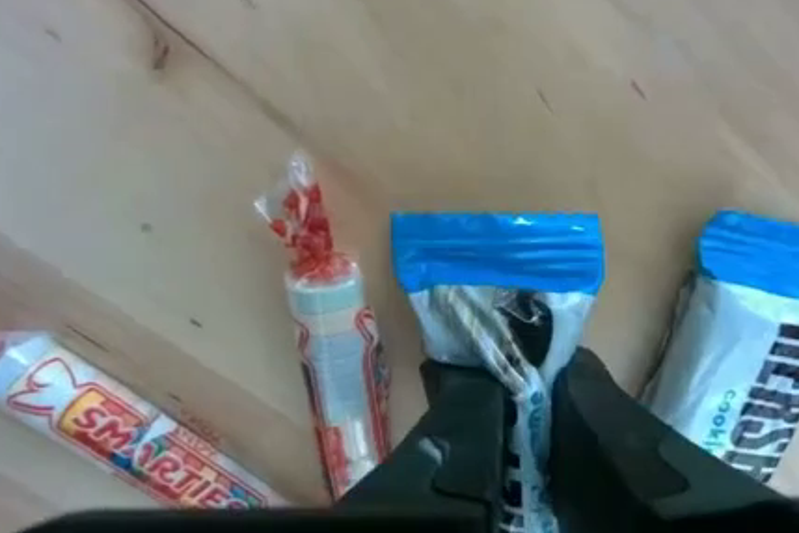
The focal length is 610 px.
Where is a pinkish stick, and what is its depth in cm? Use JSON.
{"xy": [332, 349], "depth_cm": 9.7}
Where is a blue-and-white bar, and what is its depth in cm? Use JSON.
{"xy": [498, 286], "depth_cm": 9.5}
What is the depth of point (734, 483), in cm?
6.3
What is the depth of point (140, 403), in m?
0.10
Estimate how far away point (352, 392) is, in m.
0.10
